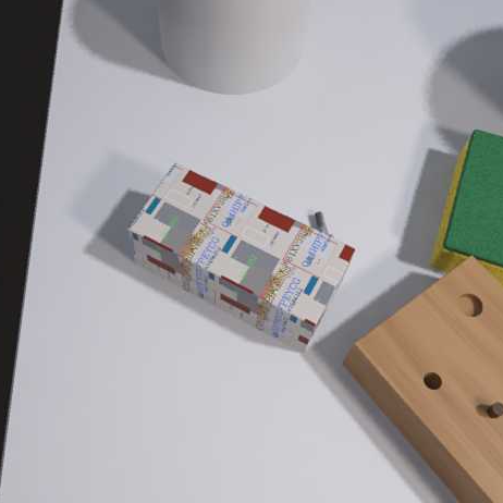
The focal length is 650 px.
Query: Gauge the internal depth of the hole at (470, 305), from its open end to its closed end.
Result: 6 millimetres
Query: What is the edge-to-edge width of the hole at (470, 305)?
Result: 16 millimetres
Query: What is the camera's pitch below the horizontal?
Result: 63 degrees
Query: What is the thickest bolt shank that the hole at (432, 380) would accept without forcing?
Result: 11 millimetres
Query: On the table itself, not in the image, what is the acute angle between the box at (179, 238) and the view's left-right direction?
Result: 28 degrees
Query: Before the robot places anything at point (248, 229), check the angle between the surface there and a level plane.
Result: 0 degrees
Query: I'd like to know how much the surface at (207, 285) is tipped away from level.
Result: 90 degrees
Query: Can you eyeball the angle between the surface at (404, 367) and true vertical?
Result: 90 degrees
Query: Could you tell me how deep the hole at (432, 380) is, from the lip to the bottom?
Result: 15 millimetres
